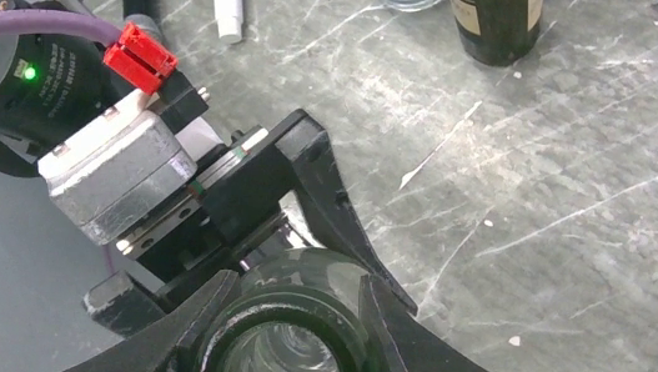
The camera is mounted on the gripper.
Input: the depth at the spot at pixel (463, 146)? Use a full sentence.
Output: The estimated depth of the spot at pixel (463, 146) from the camera is 52.0 cm.
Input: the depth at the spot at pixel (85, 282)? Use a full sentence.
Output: The estimated depth of the spot at pixel (85, 282) from the camera is 63.8 cm.
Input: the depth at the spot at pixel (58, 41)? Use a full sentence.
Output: The estimated depth of the spot at pixel (58, 41) from the camera is 22.5 cm.
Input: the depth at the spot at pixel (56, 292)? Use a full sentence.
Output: The estimated depth of the spot at pixel (56, 292) from the camera is 65.0 cm.
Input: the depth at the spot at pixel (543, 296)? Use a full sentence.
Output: The estimated depth of the spot at pixel (543, 296) from the camera is 47.0 cm.
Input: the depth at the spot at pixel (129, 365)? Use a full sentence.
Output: The estimated depth of the spot at pixel (129, 365) from the camera is 8.0 cm.
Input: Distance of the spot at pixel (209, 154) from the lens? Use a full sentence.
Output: The camera's distance to the spot at pixel (209, 154) comes out to 22.0 cm.
